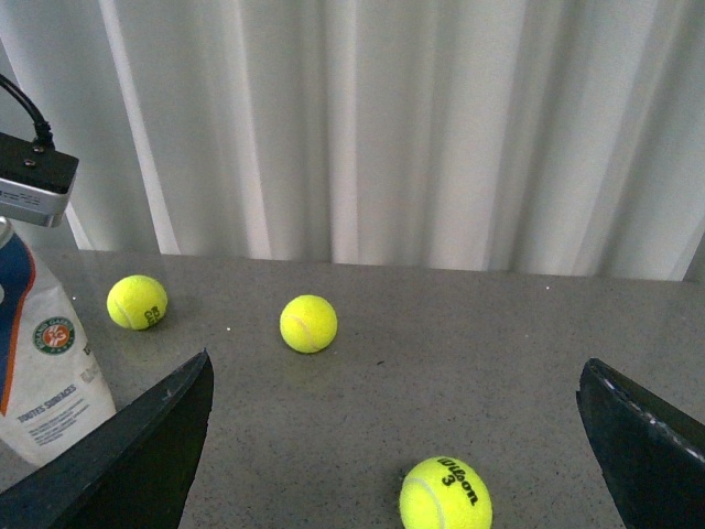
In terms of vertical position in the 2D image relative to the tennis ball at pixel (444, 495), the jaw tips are further up.
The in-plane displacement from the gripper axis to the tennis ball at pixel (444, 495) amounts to 5.6 cm right and 22.2 cm down.
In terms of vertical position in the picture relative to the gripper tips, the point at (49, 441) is further down.
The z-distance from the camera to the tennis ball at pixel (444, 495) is 30.8 cm.
